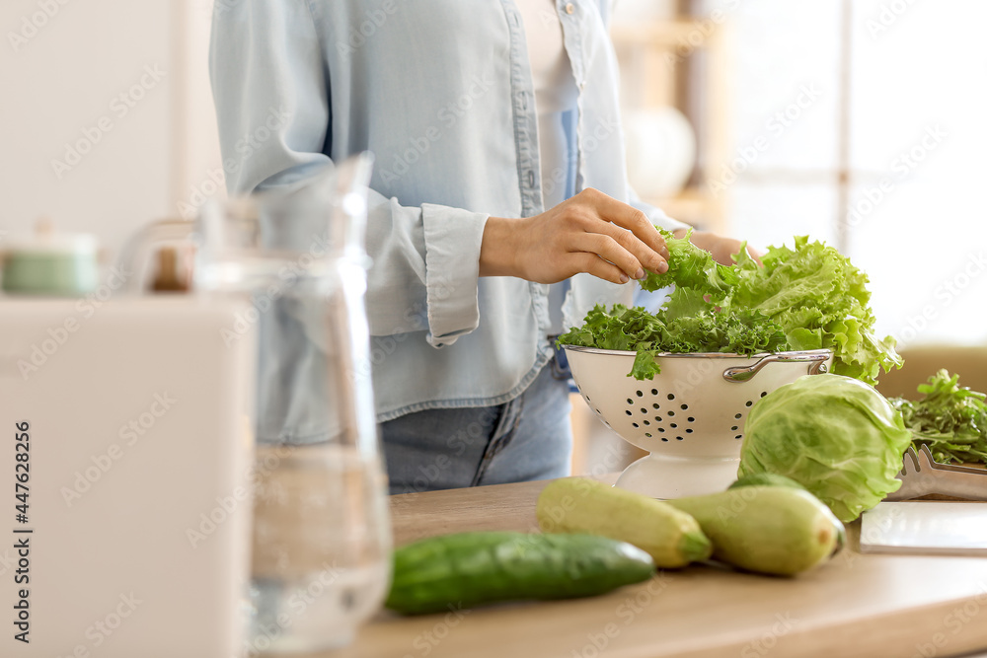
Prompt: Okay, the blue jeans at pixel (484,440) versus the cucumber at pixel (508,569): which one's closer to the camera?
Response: The cucumber is nearer.

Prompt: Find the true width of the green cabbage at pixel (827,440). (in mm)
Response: Probably around 136 millimeters.

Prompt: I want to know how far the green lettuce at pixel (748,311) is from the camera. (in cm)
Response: 128.9 centimeters from the camera.

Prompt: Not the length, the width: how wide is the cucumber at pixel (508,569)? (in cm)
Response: 4.9 centimeters or so.

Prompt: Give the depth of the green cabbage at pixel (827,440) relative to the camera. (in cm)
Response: It's about 116.2 centimeters away.

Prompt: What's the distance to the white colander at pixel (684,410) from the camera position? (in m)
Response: I'd estimate 1.257 meters.

